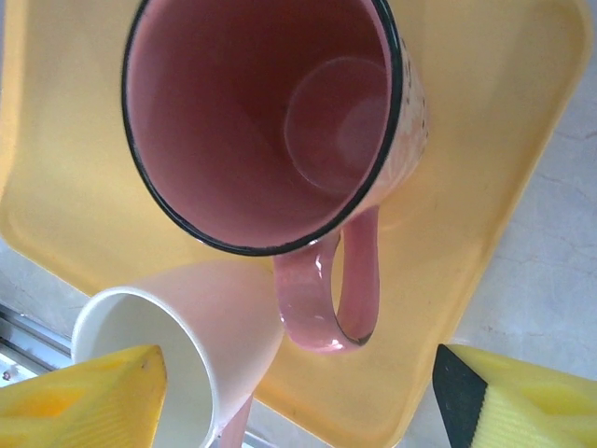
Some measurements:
> Would you say the point at (127, 379) is behind the point at (396, 395), depth-wise, from the camera's view?
No.
> Would you say the point at (31, 32) is behind the point at (442, 386), depth-wise, from the camera's view?
Yes.
> Would you say the point at (71, 141) is behind the point at (576, 86), depth-wise, from the camera's view?
Yes.
> Quick check: how far is the point at (576, 86) from the point at (71, 141)?
33.0 cm.
> I'm checking: the point at (173, 133) further than 17 cm from the camera?
No.
